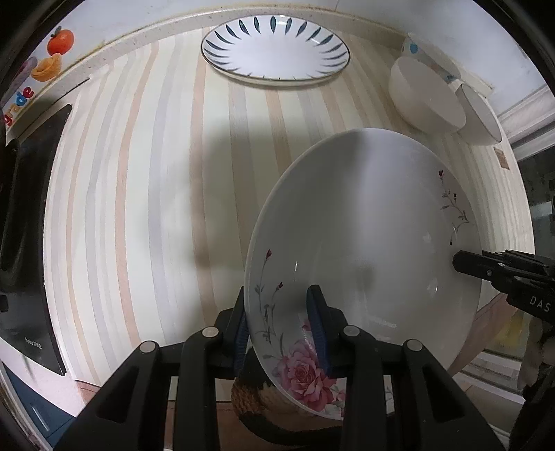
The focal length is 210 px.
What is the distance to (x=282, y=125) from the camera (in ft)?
0.699

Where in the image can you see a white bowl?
(423, 93)

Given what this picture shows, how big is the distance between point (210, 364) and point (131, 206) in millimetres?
191

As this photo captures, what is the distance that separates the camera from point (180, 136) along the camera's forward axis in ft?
0.648

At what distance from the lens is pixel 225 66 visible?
0.695 feet

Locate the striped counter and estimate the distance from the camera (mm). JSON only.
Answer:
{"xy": [138, 190], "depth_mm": 184}

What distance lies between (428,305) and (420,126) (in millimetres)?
240

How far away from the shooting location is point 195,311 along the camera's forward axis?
0.178 meters

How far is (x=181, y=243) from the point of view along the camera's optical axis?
0.605 feet

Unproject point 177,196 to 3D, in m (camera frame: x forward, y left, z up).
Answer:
(0.189, 0.099, 0.038)

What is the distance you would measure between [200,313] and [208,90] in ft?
0.839

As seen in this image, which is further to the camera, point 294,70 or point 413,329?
point 294,70

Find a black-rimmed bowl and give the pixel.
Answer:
(482, 114)

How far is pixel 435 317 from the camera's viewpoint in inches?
5.74

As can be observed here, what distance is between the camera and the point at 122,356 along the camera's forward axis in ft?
0.517

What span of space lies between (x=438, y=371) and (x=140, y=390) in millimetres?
100

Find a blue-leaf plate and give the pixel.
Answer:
[275, 52]

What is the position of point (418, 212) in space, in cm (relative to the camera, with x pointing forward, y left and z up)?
(15.5, -12.0, 2.0)

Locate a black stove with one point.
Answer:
[24,215]

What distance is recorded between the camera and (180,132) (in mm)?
198

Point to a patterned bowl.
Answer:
(426, 52)

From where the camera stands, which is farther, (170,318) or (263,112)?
(263,112)

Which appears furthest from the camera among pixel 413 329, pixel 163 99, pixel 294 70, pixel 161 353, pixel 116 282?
pixel 294 70
